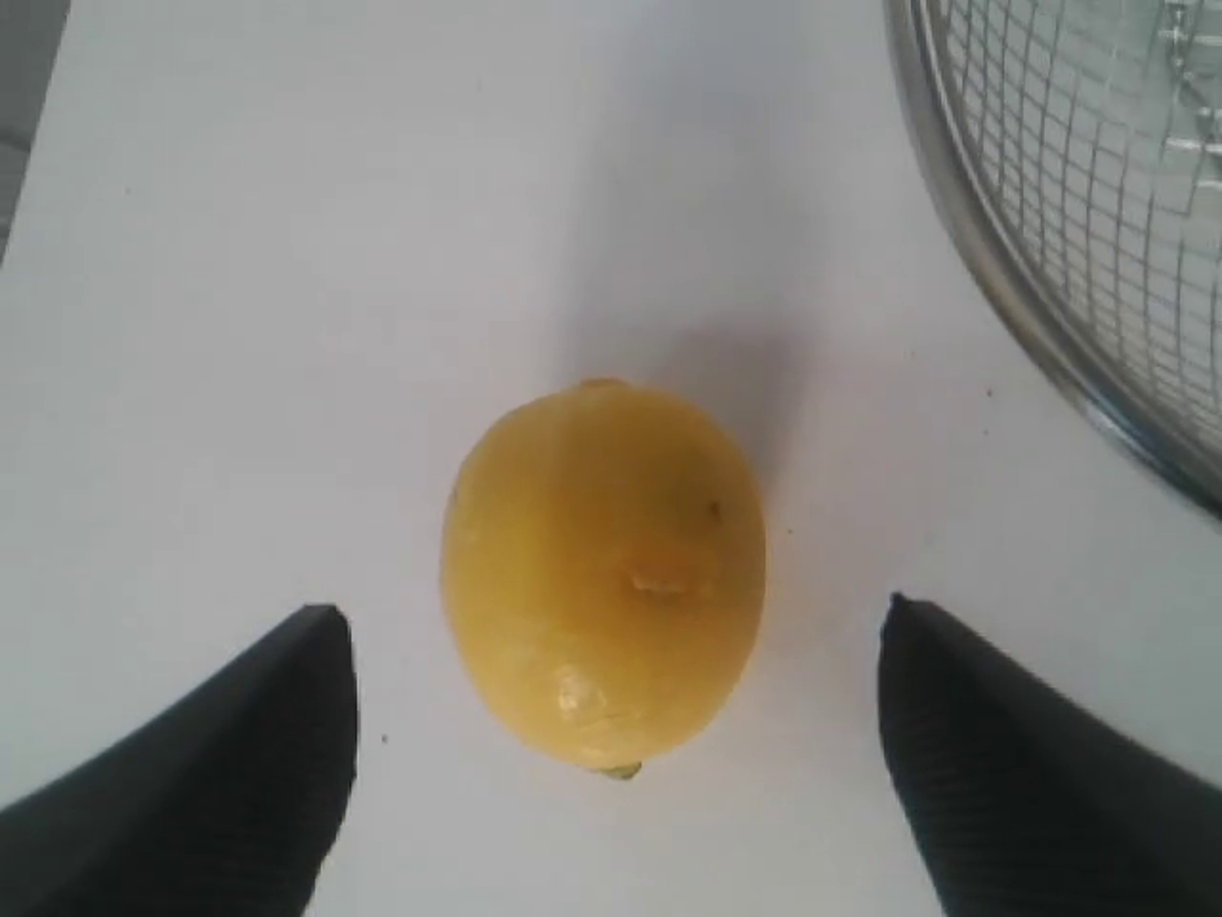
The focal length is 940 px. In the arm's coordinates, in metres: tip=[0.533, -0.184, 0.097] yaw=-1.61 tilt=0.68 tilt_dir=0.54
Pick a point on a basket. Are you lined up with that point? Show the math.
Basket: pixel (1022, 316)
Going straight down, the gripper lands at: (706, 653)
Offset right in the image ≈ 0.049 m
Offset up in the image ≈ 0.045 m
Image right, in the arm's axes = (cos(yaw), sin(yaw)) = (cos(-1.61), sin(-1.61)) = (-0.039, -0.999)
Image up, in the arm's axes = (-sin(yaw), cos(yaw)) = (0.999, -0.039)
Move = offset right * image right + offset up * image up = 0.049 * (-0.039, -0.999) + 0.045 * (0.999, -0.039) = (0.043, -0.051) m
New position = tip + move = (0.533, -0.184) + (0.043, -0.051) = (0.576, -0.235) m
Distance to move = sqrt(0.043^2 + (-0.051)^2) = 0.067 m
Lined up (within 0.02 m)? 0.067 >= 0.02, so no
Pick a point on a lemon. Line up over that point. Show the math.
Lemon: pixel (606, 570)
Going straight down, the gripper lands at: (706, 653)
Offset right in the image ≈ -0.013 m
Offset up in the image ≈ 0.012 m
Image right, in the arm's axes = (cos(yaw), sin(yaw)) = (cos(-1.61), sin(-1.61)) = (-0.039, -0.999)
Image up, in the arm's axes = (-sin(yaw), cos(yaw)) = (0.999, -0.039)
Move = offset right * image right + offset up * image up = -0.013 * (-0.039, -0.999) + 0.012 * (0.999, -0.039) = (0.012, 0.013) m
New position = tip + move = (0.533, -0.184) + (0.012, 0.013) = (0.545, -0.171) m
Distance to move = sqrt(0.012^2 + 0.013^2) = 0.018 m
Lined up before the move (within 0.02 m)? 0.018 < 0.02, so yes
